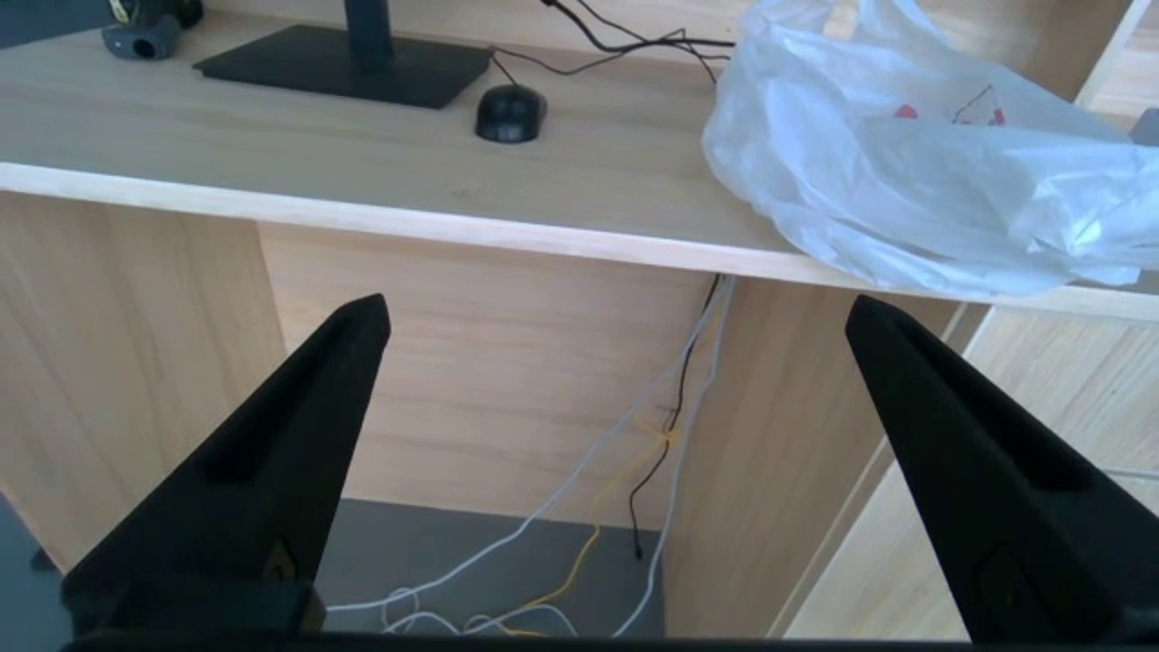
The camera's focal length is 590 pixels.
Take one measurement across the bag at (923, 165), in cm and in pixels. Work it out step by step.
Actual span ≈ 24.8 cm
Opposite edges: (736, 53), (1123, 285)
Apparent span = √((1123 − 736)² + (285 − 53)²) = 451 px
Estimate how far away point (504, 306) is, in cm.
95.4
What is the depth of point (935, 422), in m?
0.099
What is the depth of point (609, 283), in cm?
91.2
